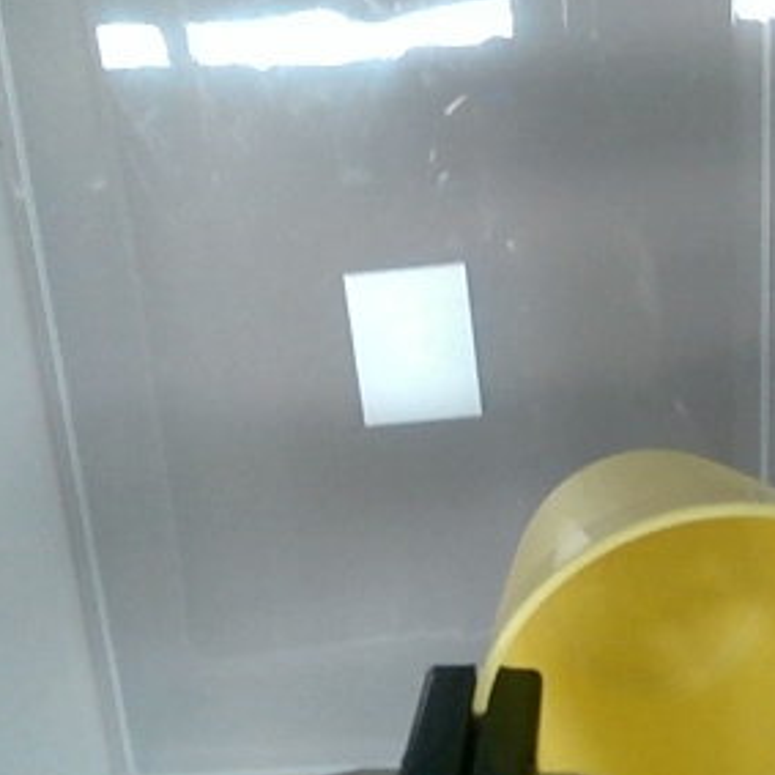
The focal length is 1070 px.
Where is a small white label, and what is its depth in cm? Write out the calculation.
Location: (414, 349)
Edge pixels: (404, 270), (421, 420)
Span in pixels = √((421 − 404)² + (420 − 270)²) = 151 px
Physical span ≈ 4.5 cm
Distance from the camera = focal length × physical span / span in pixels = 1070 × 4.5 / 151 = 31.9 cm
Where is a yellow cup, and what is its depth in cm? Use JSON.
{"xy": [754, 664], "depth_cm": 22.5}
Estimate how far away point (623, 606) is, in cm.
23.4
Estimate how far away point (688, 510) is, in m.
0.147
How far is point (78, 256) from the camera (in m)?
0.303
